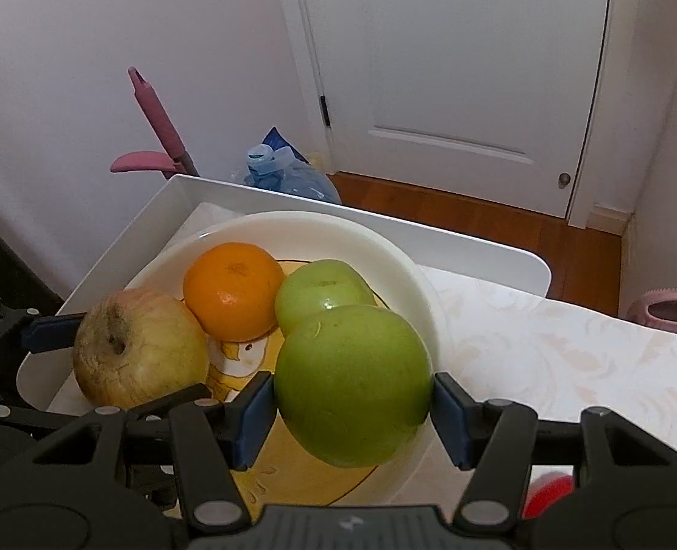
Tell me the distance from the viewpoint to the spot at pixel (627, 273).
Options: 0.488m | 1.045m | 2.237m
1.045m
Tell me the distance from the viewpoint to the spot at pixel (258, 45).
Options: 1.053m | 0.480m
1.053m
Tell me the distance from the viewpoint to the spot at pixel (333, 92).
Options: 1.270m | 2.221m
1.270m
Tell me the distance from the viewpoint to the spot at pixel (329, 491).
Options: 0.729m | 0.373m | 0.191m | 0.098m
0.191m
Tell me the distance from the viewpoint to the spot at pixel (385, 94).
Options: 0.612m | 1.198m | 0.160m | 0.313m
1.198m
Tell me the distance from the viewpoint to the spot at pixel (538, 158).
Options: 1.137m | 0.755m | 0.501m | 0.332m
1.137m
